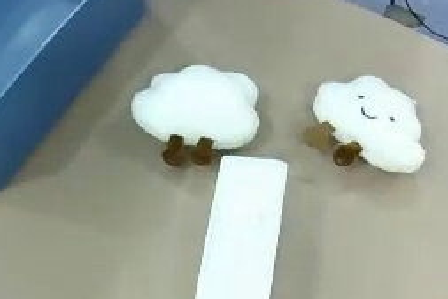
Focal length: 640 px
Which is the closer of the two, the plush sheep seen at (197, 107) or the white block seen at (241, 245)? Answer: The closer one is the white block.
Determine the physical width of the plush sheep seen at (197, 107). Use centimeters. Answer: About 10.0 centimetres, judging by the image.
